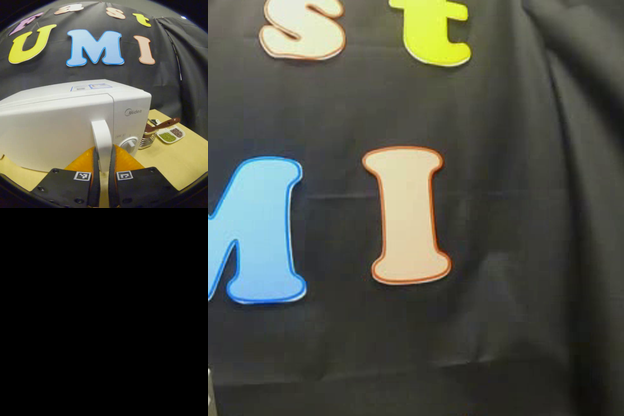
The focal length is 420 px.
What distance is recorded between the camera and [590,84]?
819mm

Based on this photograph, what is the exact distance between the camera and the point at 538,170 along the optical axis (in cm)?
85.1

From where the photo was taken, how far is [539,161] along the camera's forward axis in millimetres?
857

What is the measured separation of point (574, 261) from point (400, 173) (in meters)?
0.436

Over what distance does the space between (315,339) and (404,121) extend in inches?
19.58

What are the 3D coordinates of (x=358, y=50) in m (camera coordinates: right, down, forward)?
(-0.105, -0.377, 0.790)

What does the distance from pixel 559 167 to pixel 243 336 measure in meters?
0.751

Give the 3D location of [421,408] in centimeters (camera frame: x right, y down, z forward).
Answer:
(2.3, 43.5, 70.0)

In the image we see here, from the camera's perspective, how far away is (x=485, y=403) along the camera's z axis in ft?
2.470

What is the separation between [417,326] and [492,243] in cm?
24.3

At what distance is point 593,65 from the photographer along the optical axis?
0.807 m

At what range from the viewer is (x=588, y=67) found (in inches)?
32.32

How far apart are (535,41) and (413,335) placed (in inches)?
33.04

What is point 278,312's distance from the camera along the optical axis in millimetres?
639

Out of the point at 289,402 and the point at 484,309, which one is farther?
the point at 484,309

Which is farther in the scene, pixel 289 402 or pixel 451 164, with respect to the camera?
pixel 451 164

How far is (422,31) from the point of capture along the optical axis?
85.5 centimetres

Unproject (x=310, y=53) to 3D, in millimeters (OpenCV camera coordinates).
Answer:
(-195, -355, 745)

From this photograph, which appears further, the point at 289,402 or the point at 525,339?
the point at 525,339

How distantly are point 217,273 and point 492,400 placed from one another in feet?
2.027

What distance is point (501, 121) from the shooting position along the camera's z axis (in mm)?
882
